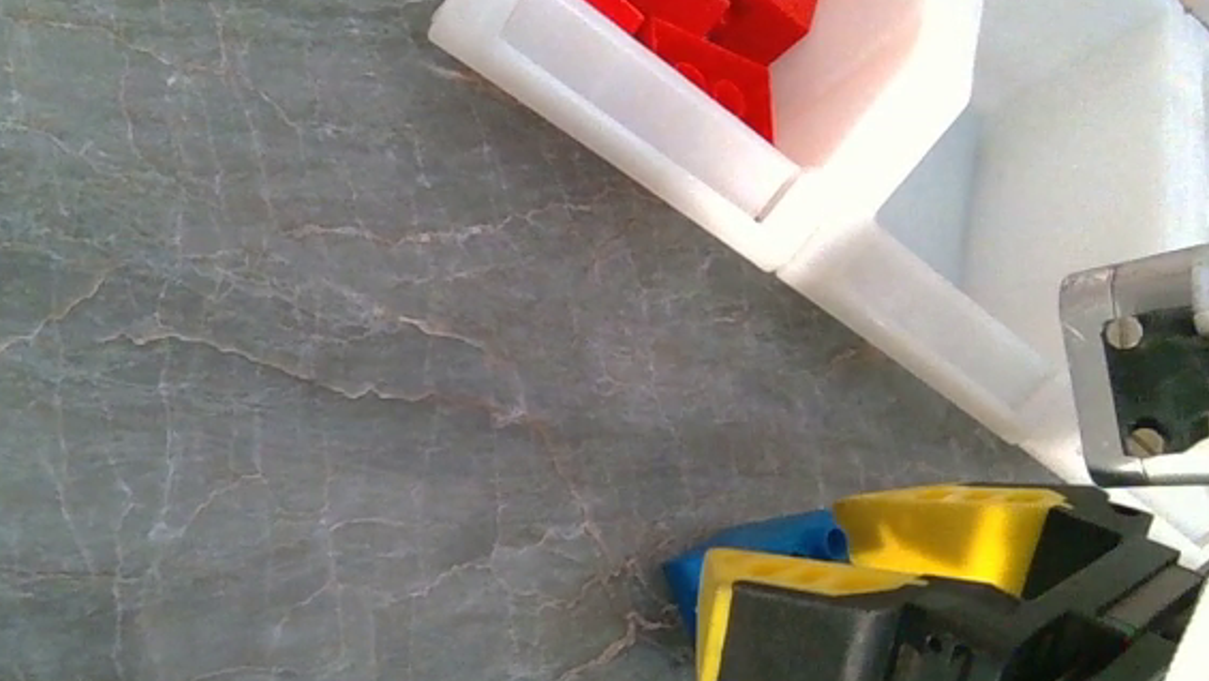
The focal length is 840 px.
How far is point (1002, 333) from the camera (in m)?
0.27
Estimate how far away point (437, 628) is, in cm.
20.6
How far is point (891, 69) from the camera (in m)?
0.23
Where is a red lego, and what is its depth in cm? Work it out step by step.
Location: (732, 80)
Endpoints: (657, 19), (771, 106)
Apparent size = √((771 - 657)² + (106 - 19)²) = 143 px
Physical size ≈ 4.7 cm
Depth = focal length × physical size / apparent size = 840 × 4.7 / 143 = 27.6 cm
